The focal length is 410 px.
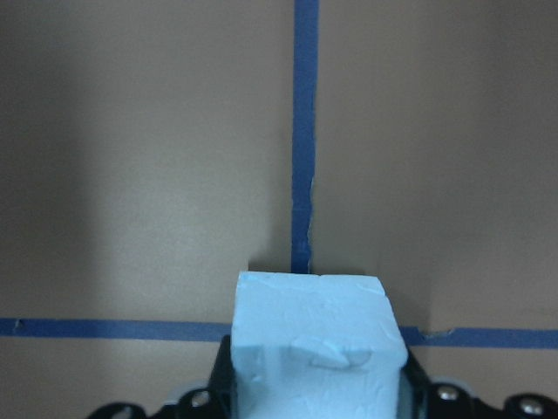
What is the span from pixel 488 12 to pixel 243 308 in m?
0.15

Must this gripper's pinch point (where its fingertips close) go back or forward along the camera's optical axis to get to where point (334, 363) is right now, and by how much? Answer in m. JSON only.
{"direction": "back", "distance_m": 0.029}

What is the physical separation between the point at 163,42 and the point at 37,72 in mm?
58

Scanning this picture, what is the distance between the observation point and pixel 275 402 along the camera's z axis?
0.437 ft

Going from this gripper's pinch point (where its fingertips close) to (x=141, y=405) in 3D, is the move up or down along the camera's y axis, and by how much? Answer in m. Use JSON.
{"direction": "down", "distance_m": 0.042}

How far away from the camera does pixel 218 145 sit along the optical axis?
6.99 inches

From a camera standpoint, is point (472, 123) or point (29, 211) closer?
point (472, 123)

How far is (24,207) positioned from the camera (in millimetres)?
189

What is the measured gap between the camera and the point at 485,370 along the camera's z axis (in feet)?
0.62

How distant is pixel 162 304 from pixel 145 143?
0.08 meters

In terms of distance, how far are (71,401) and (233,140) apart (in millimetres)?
159

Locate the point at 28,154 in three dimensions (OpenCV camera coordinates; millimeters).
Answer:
(-115, -25, 184)

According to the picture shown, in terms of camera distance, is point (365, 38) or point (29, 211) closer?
point (365, 38)

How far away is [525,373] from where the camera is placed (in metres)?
0.19

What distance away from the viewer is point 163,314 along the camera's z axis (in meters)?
0.20

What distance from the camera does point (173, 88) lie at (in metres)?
0.17

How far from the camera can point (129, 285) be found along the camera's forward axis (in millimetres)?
193

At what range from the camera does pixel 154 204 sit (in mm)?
185

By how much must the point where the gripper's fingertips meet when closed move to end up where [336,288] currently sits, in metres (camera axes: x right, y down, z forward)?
(0.011, -0.026, 0.001)

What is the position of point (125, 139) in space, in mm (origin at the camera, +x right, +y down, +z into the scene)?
(-69, -31, 180)

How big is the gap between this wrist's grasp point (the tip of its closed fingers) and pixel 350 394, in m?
0.03

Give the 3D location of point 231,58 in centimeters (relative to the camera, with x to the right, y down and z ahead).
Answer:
(-2.1, -6.4, 17.0)

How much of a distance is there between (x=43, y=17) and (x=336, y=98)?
13.0 centimetres

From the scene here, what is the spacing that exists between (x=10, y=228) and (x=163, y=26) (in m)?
0.12
